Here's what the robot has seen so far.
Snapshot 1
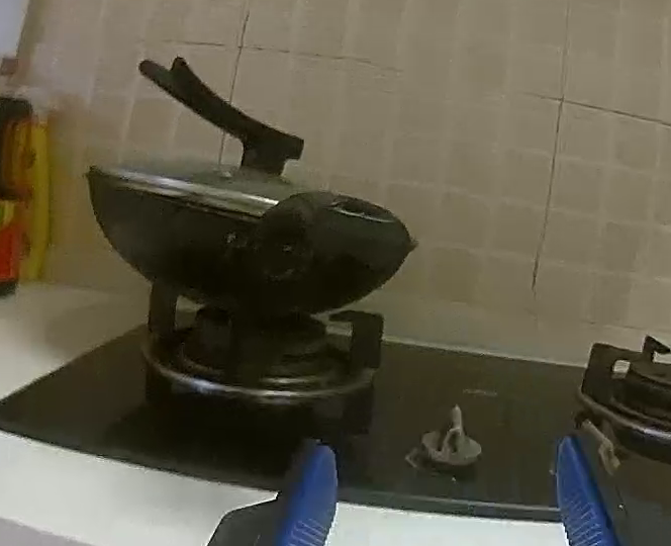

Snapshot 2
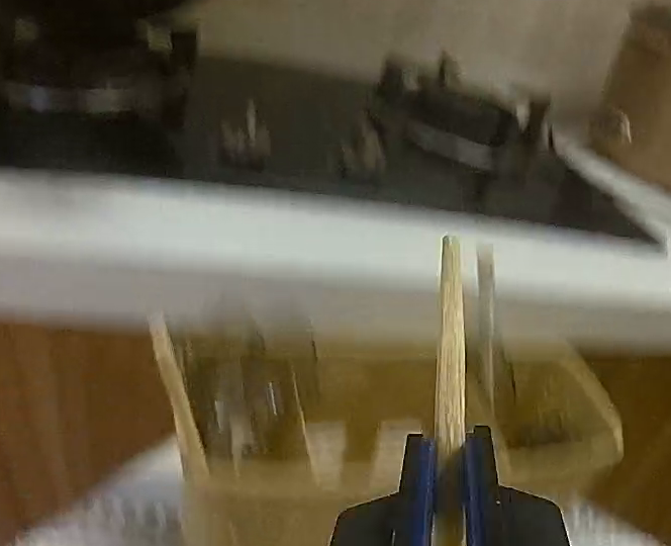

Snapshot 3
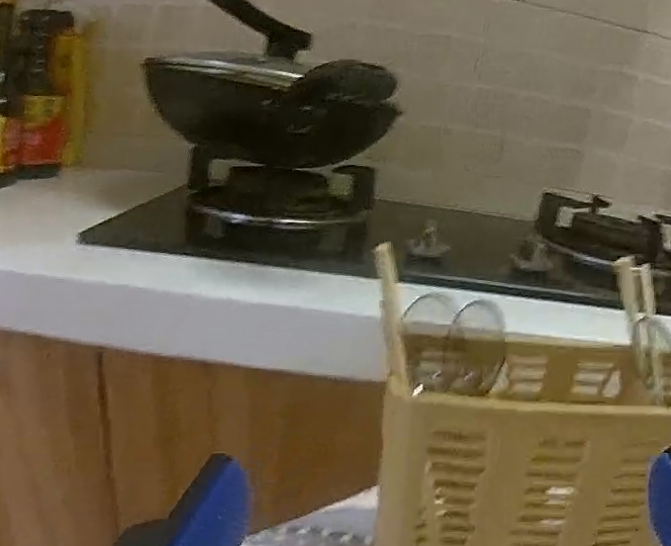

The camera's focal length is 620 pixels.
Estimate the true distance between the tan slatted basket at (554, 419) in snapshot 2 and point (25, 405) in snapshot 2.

14.8 in

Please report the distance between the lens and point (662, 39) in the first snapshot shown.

30.5 in

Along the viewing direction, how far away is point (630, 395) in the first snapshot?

21.7 in

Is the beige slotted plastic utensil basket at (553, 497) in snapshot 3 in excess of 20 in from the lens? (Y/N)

N

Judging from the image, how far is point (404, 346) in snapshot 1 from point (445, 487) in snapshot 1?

15.2 in

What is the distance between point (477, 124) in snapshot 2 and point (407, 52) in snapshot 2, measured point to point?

13.0 in

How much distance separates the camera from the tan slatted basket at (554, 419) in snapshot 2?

11.1 in

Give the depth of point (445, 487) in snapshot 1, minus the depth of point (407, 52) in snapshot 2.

-22.4 in

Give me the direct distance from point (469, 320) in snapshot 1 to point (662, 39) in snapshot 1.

19.9 in

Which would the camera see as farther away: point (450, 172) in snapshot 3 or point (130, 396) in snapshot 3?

Point (450, 172) in snapshot 3

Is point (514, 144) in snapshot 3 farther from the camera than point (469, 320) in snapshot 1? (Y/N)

Y

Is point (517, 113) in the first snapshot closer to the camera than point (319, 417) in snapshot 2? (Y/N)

N

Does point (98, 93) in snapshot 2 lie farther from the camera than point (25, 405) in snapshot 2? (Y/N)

Y

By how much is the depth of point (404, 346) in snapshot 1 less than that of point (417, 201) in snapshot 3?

10.5 in

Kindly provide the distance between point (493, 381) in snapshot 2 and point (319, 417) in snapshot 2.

3.4 in

